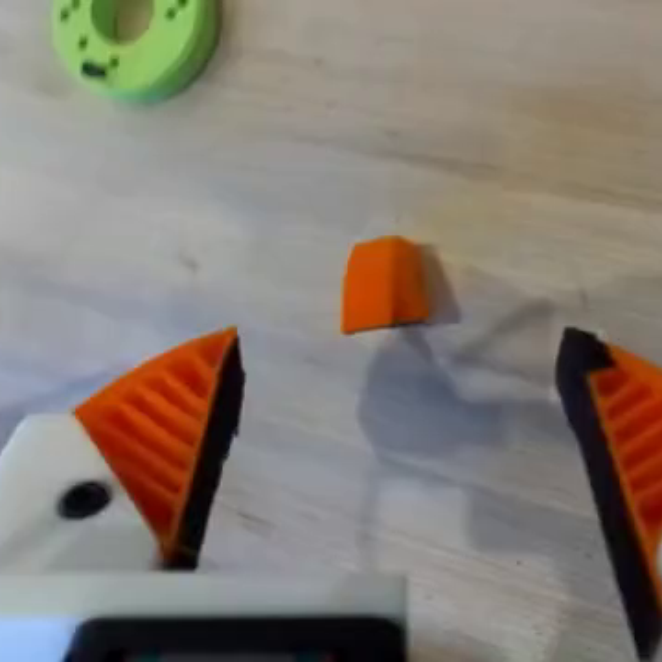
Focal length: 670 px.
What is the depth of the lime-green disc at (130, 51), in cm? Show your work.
Actual span ≈ 8.3 cm
Edge pixels: (57, 51), (212, 51)
Span in pixels = 212 - 57 = 155 px
Depth = focal length · actual span / span in pixels = 670 · 8.3 / 155 = 35.9 cm
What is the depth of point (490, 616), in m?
0.326
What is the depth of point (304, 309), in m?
0.345
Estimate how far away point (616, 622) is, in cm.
31.3
